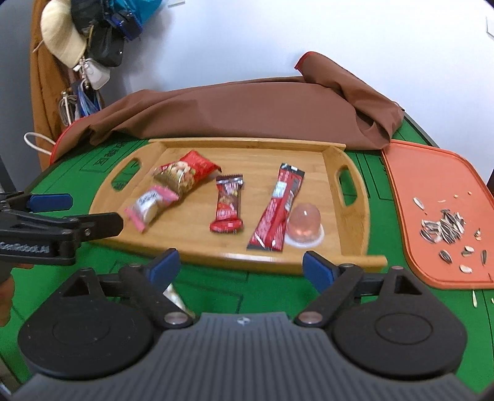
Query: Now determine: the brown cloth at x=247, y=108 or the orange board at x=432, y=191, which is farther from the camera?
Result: The brown cloth
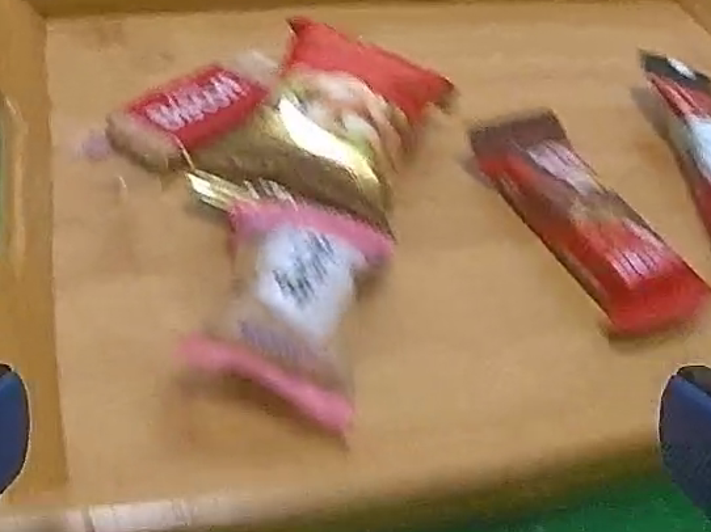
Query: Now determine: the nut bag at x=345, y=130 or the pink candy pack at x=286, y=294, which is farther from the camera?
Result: The nut bag
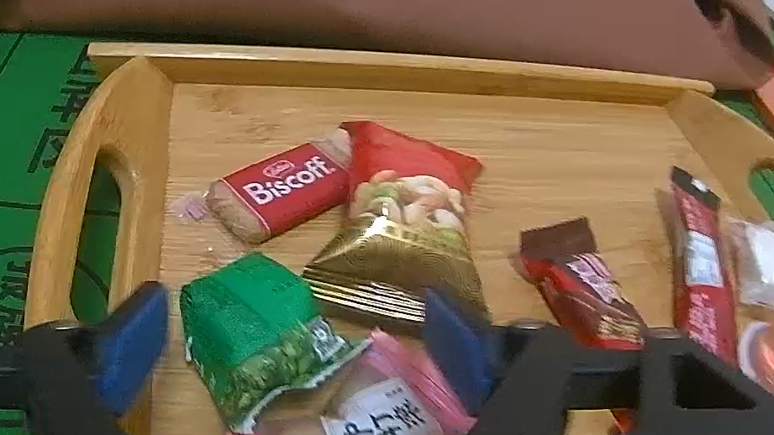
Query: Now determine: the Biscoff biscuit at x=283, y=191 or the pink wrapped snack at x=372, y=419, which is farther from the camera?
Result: The Biscoff biscuit
